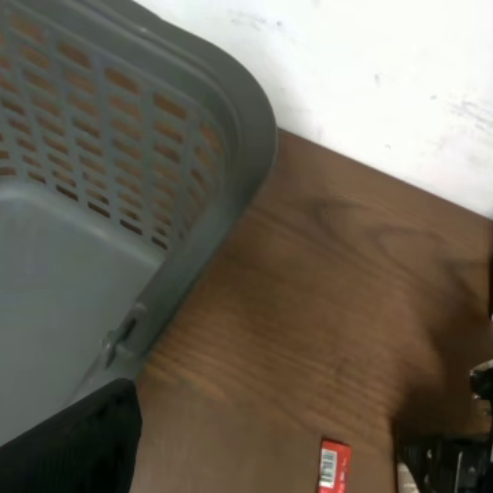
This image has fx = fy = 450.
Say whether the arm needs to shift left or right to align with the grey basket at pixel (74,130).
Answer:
Left
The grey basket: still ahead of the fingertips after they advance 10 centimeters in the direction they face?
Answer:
Yes
